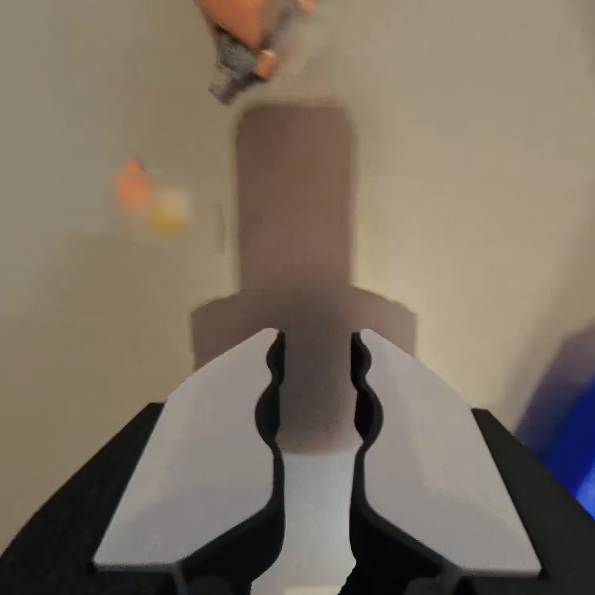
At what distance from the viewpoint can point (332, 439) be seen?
19.1 centimetres

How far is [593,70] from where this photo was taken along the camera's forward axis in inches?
6.82

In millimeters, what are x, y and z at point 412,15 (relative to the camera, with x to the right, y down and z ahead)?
(45, -104, 176)

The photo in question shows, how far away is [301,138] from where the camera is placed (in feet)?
0.60

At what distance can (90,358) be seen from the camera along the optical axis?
19.4cm

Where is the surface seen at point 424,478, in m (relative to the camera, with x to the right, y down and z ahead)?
(0.024, 0.034, 0.072)

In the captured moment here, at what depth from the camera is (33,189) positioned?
0.622ft

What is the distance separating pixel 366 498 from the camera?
0.225ft

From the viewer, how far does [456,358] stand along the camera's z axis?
0.18 m

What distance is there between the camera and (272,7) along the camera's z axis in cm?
14.4

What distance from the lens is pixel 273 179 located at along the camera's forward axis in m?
0.18

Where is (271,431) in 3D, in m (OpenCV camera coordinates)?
(-0.006, 0.035, 0.102)

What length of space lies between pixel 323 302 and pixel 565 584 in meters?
0.14

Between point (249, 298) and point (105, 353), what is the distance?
71 mm

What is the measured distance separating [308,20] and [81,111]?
96 millimetres
